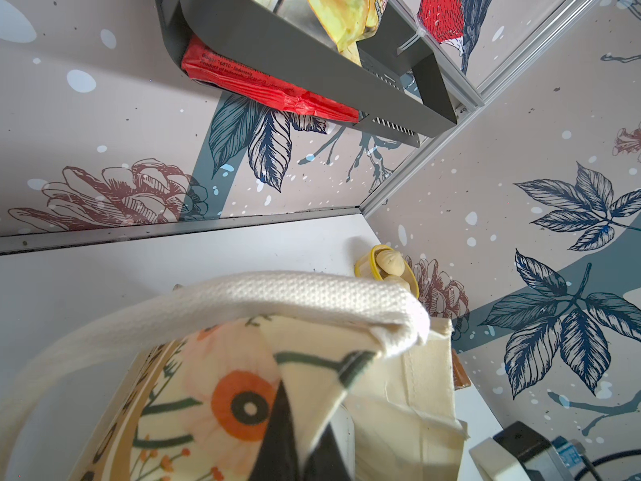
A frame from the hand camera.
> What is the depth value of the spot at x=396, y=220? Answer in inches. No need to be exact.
~37 in
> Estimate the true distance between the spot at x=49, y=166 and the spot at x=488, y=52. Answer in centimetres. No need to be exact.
~83 cm
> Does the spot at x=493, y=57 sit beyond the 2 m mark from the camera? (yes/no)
no
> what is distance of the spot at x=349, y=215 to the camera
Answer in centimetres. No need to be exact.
~91 cm
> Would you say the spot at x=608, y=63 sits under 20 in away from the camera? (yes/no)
no
